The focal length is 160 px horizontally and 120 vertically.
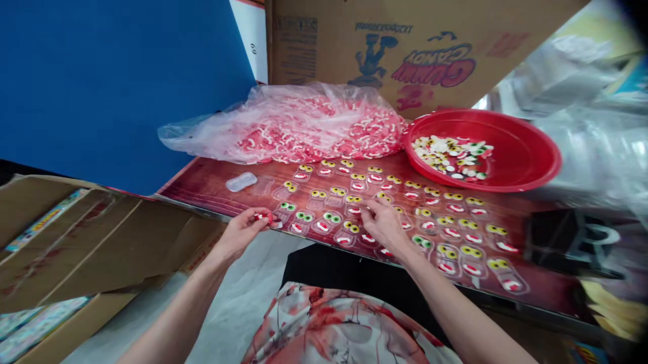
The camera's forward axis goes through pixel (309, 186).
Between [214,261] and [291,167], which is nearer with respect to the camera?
[214,261]

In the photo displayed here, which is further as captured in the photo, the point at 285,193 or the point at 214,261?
the point at 285,193

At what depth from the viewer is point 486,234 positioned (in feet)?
1.16

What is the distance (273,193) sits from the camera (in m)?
0.42

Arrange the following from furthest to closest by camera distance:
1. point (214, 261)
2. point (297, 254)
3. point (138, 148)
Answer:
point (138, 148) → point (297, 254) → point (214, 261)

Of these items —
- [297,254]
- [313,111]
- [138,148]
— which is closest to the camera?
[297,254]

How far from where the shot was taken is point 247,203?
415 millimetres

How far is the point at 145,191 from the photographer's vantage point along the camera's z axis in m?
0.66

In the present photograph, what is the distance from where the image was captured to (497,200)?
40.8 cm

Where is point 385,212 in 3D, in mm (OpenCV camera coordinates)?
(140, 64, 291)

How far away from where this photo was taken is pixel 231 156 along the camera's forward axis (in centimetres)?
43.3

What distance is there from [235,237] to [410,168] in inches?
19.58

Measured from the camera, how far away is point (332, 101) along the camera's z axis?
0.43m

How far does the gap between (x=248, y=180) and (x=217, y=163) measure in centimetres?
14.6

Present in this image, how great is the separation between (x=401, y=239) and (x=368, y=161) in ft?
0.96

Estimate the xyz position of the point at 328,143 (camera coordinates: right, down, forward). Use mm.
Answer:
(51, -155, 435)

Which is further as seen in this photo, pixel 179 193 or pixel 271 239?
pixel 271 239

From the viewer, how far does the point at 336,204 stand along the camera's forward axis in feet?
1.31

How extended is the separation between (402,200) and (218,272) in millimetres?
428

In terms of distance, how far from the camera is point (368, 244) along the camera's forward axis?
349 mm

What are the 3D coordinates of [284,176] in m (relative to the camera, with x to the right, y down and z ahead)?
(-0.069, -0.038, 0.448)

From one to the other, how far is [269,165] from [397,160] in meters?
0.38

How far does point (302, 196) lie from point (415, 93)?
52.0cm
